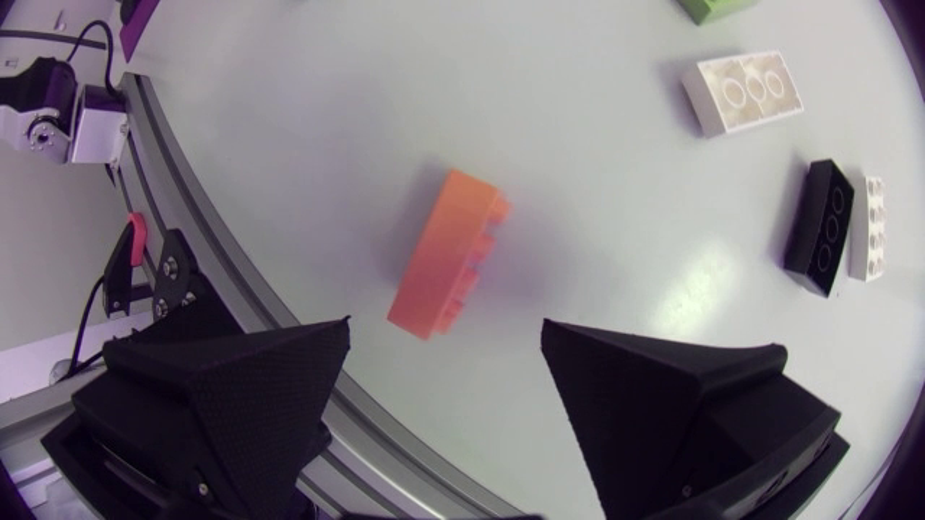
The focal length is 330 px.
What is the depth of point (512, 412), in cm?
14.6
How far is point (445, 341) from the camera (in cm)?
15.1
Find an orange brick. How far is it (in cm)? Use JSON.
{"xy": [448, 253], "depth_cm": 11.5}
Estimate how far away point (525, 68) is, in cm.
13.0
